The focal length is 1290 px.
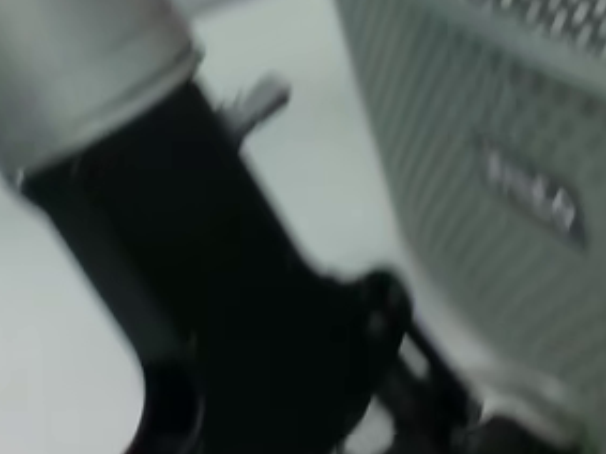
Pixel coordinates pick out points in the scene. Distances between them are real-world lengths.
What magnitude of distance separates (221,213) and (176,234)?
1.2cm

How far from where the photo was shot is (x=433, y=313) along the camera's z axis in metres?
0.49

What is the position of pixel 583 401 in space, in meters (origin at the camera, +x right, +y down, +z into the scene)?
(0.084, 0.052, 0.410)

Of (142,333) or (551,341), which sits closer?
(142,333)

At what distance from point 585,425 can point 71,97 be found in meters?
0.17

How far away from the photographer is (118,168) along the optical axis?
11.49 inches

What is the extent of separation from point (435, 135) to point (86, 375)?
174 millimetres

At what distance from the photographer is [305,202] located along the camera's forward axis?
0.58m

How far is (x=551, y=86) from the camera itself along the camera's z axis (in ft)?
1.08

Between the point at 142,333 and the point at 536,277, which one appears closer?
the point at 142,333

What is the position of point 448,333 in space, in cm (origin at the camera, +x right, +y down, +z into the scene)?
(5.2, 3.8, 48.0)

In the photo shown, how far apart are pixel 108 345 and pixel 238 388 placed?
22.2cm

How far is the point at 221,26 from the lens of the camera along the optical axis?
0.77 m

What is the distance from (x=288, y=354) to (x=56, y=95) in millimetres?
83

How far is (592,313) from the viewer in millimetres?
374

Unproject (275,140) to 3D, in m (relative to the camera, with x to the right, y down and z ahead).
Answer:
(-0.013, -0.042, 0.633)

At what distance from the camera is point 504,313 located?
1.457ft

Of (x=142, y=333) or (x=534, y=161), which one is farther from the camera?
(x=534, y=161)

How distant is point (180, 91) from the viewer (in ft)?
0.97

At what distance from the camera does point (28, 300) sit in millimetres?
563

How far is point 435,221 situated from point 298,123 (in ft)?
0.61
